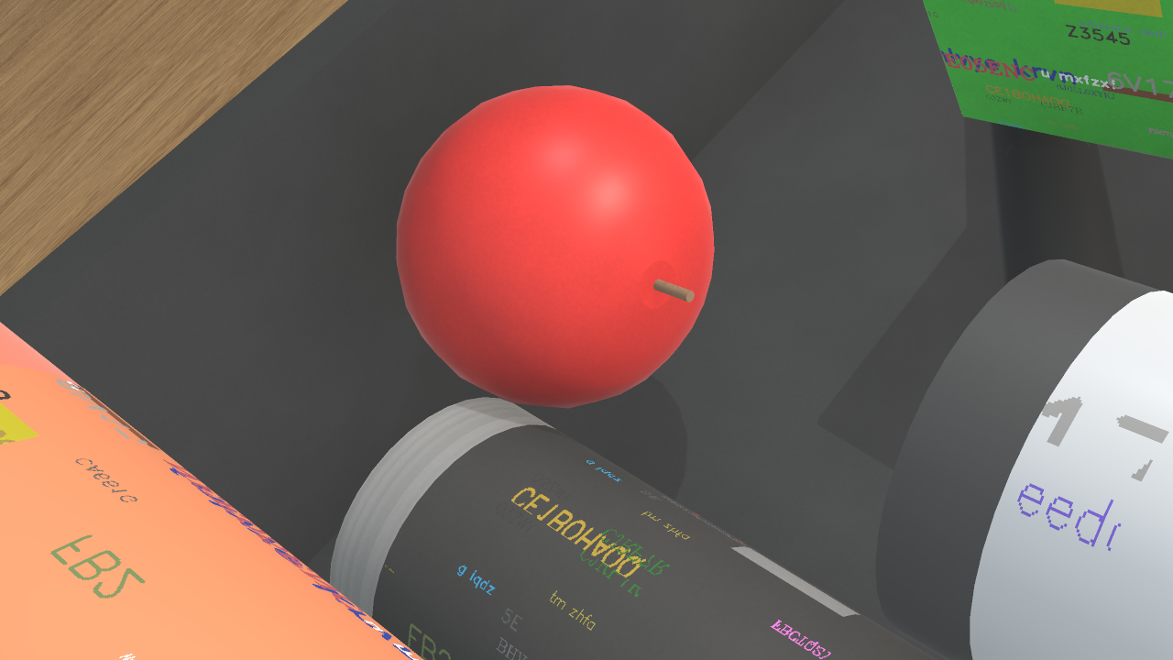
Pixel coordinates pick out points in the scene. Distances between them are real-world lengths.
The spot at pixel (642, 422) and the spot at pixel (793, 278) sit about 6.2 centimetres from each other.
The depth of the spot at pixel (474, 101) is 32.7 centimetres.
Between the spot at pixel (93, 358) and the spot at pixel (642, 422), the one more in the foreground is the spot at pixel (93, 358).
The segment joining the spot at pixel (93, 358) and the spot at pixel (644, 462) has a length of 14.1 centimetres.
